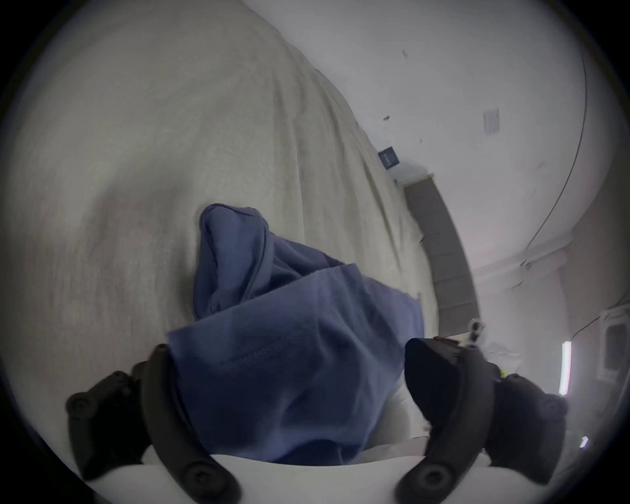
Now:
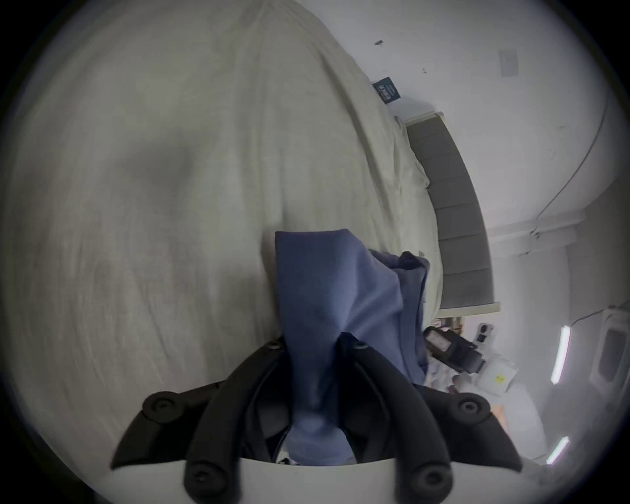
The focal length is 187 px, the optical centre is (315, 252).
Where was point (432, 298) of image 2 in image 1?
[430, 326]
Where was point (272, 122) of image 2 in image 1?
[365, 232]
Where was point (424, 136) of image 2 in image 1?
[417, 197]
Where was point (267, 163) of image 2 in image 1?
[368, 253]
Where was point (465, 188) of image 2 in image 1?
[452, 239]
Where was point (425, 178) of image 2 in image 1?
[419, 233]
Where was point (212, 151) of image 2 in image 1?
[360, 250]
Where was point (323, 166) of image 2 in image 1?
[378, 249]
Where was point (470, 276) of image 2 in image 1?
[459, 310]
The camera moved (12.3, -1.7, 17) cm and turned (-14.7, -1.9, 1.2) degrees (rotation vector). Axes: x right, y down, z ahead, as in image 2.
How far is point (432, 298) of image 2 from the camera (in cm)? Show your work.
In image 1: (430, 326)
Lens distortion: too large to triangulate
Depth: about 63.6 cm
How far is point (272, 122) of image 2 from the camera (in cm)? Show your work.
In image 1: (365, 232)
Lens distortion: too large to triangulate
Depth: about 11.2 cm
